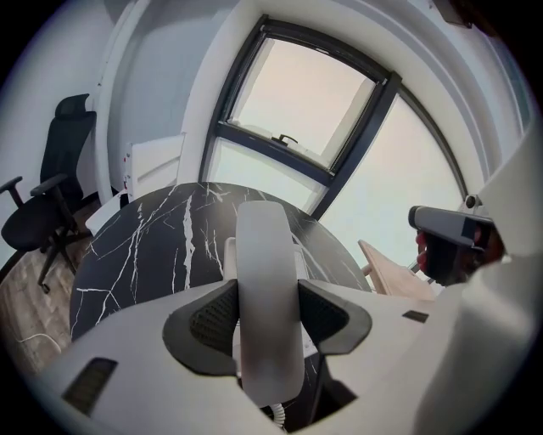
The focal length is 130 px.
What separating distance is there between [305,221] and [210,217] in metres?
0.386

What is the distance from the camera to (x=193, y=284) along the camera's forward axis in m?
0.193

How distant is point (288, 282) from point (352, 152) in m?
0.870

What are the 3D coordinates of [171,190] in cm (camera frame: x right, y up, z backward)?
(-32.0, 8.7, -35.4)

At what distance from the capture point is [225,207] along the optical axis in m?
0.402

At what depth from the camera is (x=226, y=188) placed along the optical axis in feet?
1.654

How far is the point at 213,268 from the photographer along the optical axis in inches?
9.17

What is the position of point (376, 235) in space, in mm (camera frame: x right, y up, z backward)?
(998, -174, -995)

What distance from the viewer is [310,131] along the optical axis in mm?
735

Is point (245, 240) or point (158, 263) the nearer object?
point (245, 240)

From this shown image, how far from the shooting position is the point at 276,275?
9.2 centimetres

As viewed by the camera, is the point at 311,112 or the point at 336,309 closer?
the point at 336,309

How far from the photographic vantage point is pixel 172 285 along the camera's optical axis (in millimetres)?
172

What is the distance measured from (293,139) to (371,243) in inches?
45.92

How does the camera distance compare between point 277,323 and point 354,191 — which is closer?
point 277,323

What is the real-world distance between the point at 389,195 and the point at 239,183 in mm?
1217

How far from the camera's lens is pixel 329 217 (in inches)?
39.14
